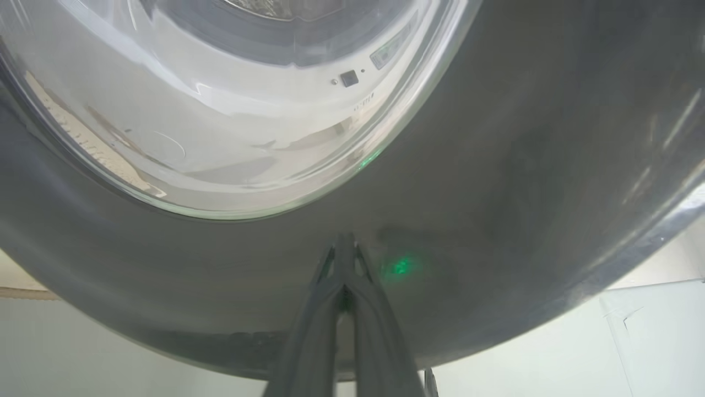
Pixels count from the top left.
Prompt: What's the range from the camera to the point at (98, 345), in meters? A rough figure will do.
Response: 0.40 m.

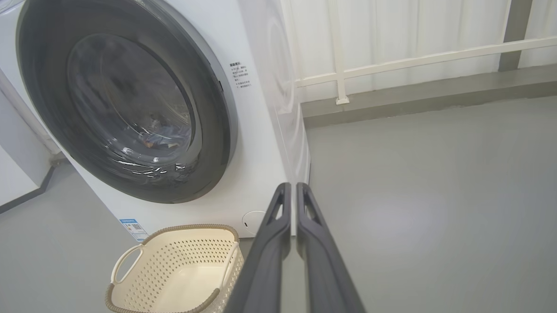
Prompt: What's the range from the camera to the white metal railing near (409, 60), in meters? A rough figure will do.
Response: 1.18 m.

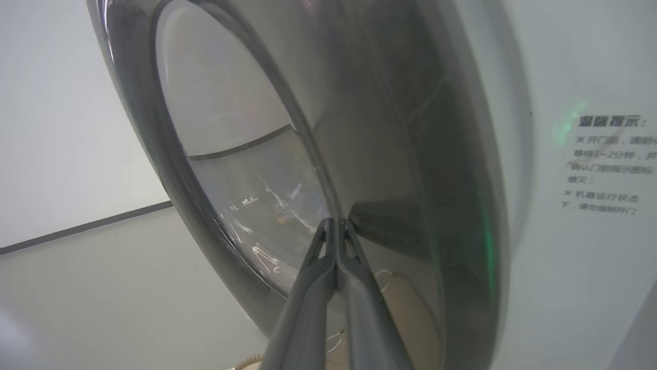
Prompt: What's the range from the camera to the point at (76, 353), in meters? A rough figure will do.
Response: 0.74 m.

